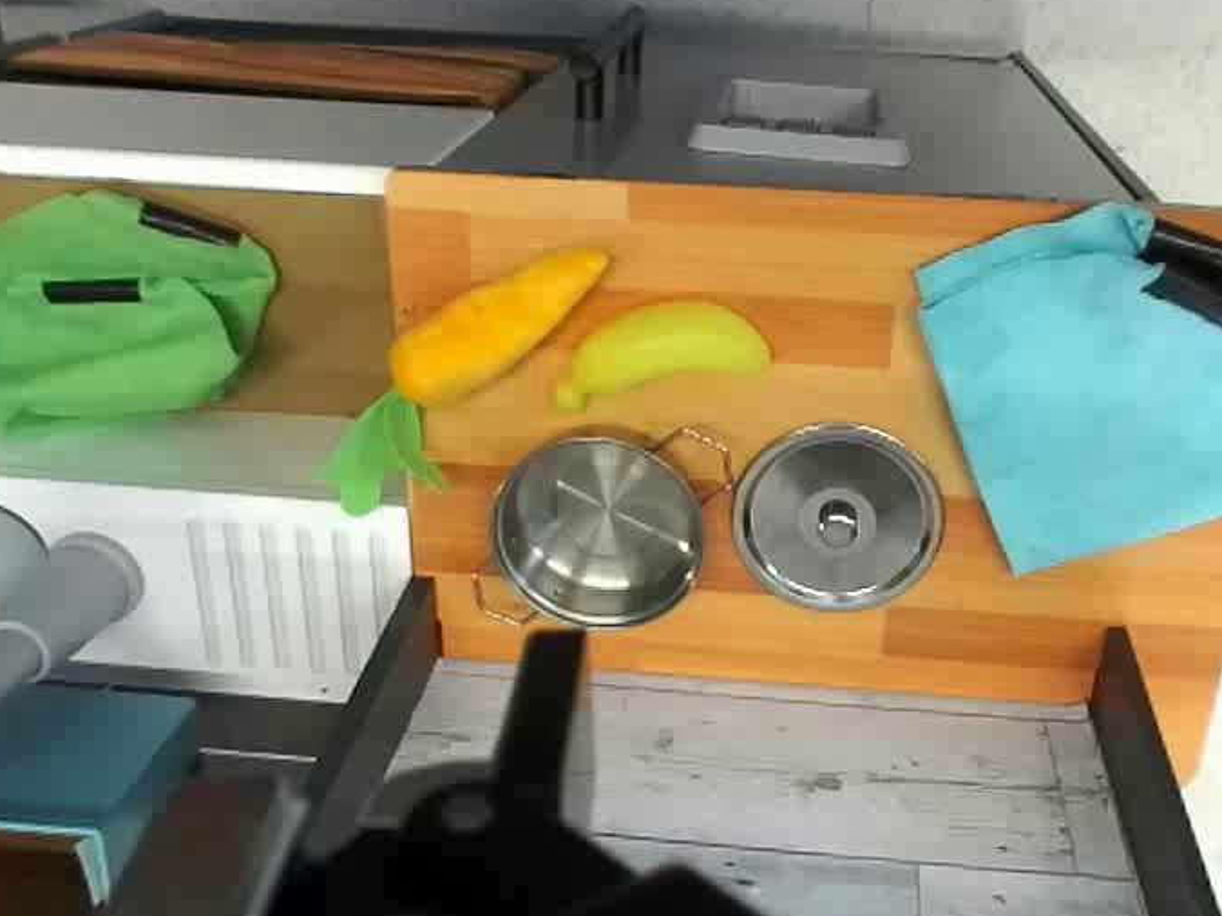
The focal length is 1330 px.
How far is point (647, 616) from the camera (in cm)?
61.6
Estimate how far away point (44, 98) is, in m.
0.661
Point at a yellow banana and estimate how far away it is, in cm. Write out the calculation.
Location: (667, 346)
Opposite edges: (566, 369), (755, 328)
Size in the image = sqrt((755 - 566)^2 + (369 - 328)^2) = 193 px
Real size ≈ 8.4 cm
Depth = focal length * real size / size in the image = 1330 * 8.4 / 193 = 57.9 cm
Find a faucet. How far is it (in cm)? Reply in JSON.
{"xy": [47, 620], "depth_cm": 59.4}
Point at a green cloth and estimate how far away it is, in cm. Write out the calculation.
Location: (60, 315)
Opposite edges: (42, 200), (62, 422)
Size in the image = sqrt((62 - 42)^2 + (422 - 200)^2) = 223 px
Real size ≈ 11.1 cm
Depth = focal length * real size / size in the image = 1330 * 11.1 / 223 = 66.2 cm
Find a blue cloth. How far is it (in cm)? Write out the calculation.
Location: (1139, 399)
Opposite edges: (1082, 213), (1177, 530)
Size in the image = sqrt((1177 - 1082)^2 + (530 - 213)^2) = 331 px
Real size ≈ 14.6 cm
Depth = focal length * real size / size in the image = 1330 * 14.6 / 331 = 58.7 cm
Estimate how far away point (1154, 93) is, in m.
1.030
